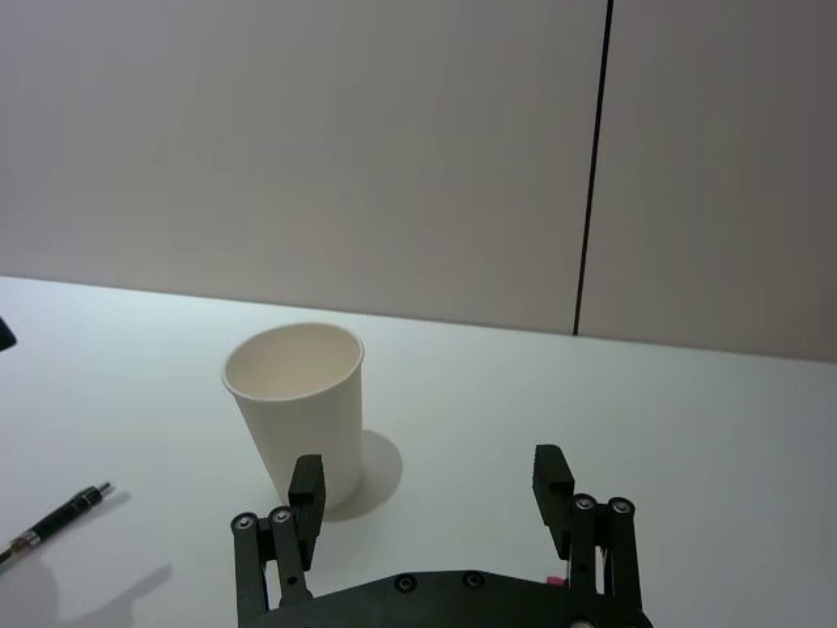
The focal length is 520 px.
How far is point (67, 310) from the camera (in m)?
0.634
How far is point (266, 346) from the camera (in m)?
0.358
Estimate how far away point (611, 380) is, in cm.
46.3
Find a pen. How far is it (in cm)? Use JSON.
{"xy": [92, 496], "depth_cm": 37.6}
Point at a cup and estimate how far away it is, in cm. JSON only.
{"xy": [292, 378], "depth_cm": 37.2}
